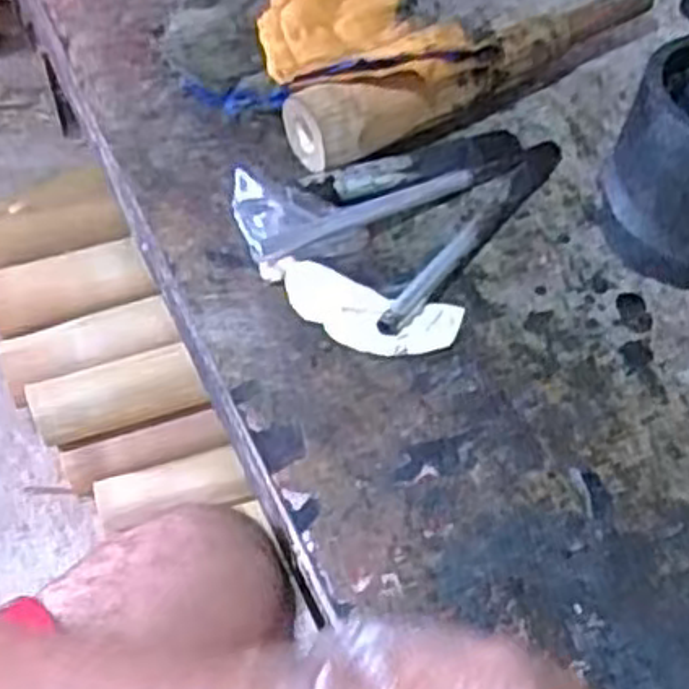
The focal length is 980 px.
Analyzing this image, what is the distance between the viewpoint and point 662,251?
57.2 cm

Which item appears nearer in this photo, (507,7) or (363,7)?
(363,7)

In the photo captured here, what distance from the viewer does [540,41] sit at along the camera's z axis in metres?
0.66

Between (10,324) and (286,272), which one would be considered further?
(10,324)

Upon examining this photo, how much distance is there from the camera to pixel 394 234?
1.992 feet

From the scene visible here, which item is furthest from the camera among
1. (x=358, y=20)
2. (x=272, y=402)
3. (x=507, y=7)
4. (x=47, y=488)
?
(x=47, y=488)

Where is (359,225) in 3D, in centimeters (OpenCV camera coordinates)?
(0.9, -6.9, 60.2)

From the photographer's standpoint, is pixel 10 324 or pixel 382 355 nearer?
pixel 382 355

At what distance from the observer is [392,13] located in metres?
0.67

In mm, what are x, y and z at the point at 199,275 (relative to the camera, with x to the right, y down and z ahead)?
(-86, -39, 591)

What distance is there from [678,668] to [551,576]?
0.239 feet

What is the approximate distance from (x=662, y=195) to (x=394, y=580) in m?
0.26

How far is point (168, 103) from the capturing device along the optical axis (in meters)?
0.68

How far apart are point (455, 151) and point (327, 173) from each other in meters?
0.08

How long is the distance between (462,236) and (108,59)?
286 mm

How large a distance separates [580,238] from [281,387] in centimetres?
20.8

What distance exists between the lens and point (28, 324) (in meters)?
1.13

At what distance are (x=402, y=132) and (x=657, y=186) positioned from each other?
0.17m

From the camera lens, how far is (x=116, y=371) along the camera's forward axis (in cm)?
103.6

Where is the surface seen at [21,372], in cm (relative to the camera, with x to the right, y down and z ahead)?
(-34.9, 3.3, 107.0)

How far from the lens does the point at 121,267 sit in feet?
3.79

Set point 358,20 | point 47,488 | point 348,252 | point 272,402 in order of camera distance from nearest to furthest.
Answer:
point 272,402
point 348,252
point 358,20
point 47,488

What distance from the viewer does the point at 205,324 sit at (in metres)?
0.57
